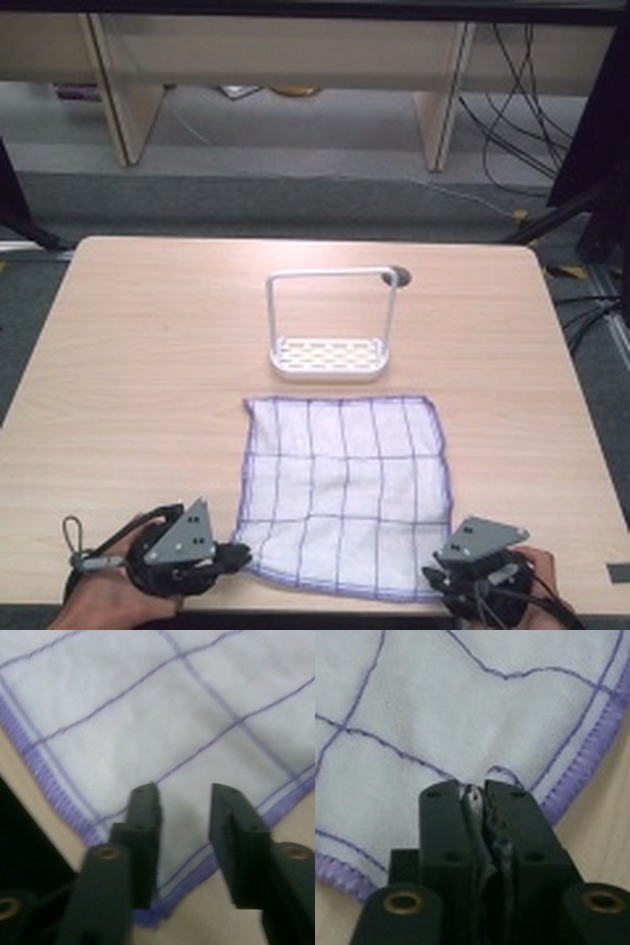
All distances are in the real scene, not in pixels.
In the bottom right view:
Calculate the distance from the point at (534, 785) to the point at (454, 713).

3.3 centimeters

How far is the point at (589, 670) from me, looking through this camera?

16.3 centimeters

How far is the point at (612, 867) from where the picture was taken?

13.0 centimeters

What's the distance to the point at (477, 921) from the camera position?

8.0 centimeters

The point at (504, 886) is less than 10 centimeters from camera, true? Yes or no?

yes

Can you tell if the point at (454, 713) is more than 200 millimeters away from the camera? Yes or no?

no

